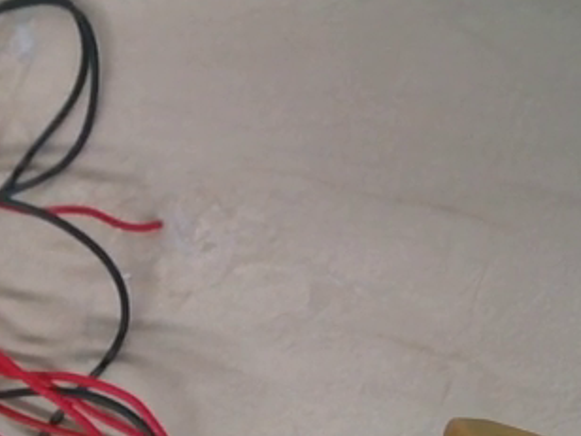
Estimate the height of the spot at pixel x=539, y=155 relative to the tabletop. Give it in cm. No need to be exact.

0

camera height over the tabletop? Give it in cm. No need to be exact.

25

